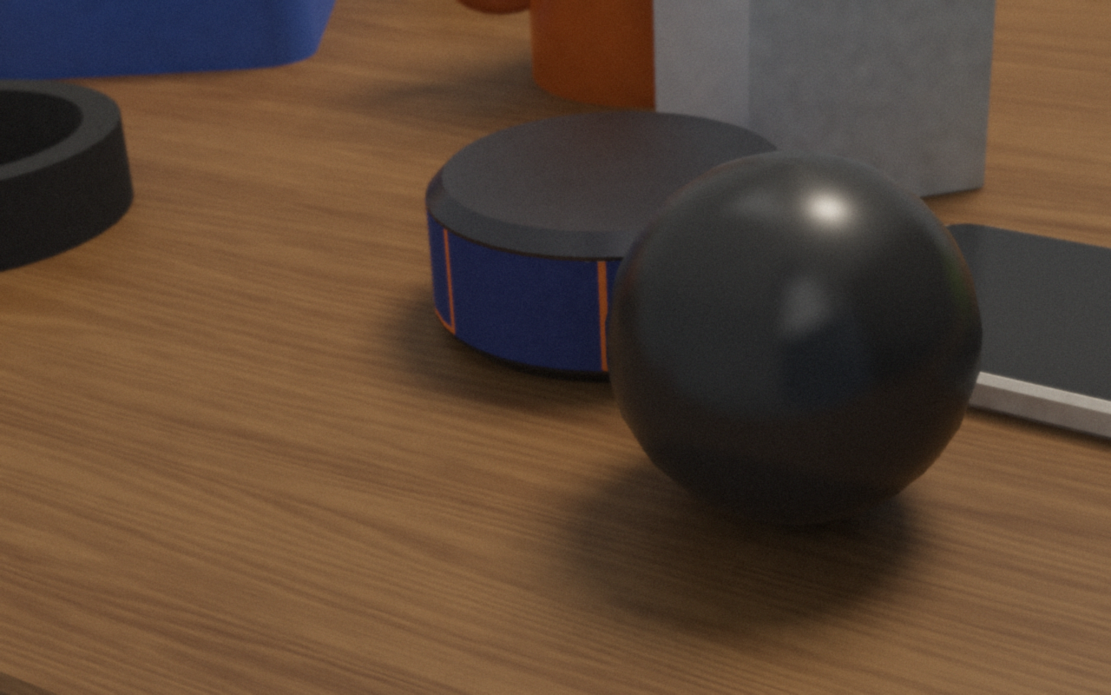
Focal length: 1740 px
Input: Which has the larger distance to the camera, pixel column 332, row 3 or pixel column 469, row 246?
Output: pixel column 332, row 3
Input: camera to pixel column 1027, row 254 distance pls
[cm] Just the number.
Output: 40.3
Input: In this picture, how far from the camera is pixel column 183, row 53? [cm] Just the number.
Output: 59.2
